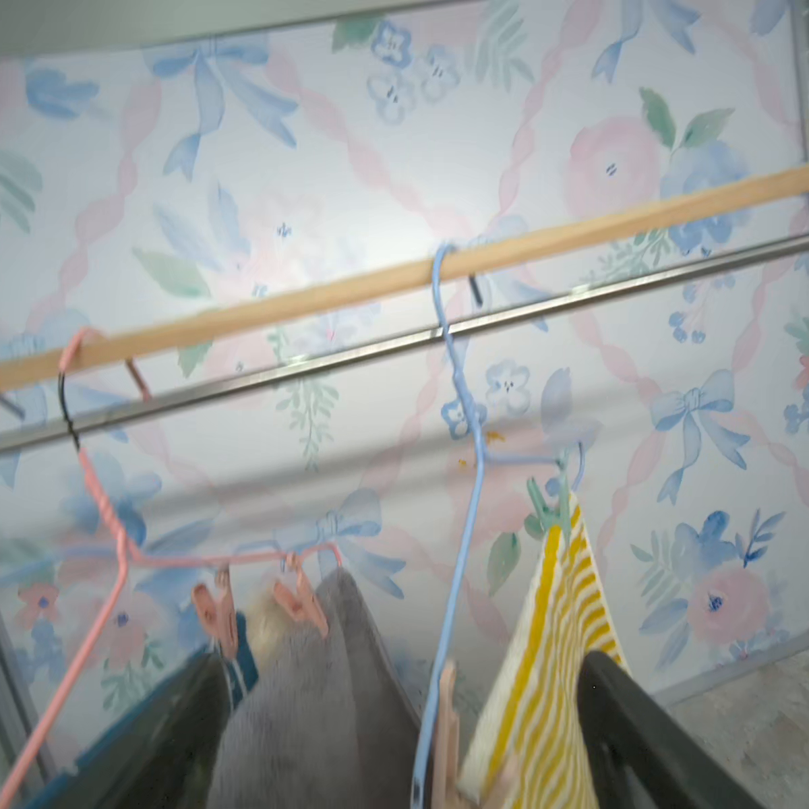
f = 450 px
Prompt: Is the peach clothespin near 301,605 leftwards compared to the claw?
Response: yes

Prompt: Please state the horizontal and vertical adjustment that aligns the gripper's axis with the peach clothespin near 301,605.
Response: 8.1 centimeters left and 20.8 centimeters down

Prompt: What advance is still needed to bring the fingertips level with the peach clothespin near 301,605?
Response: roughly 19.9 centimeters

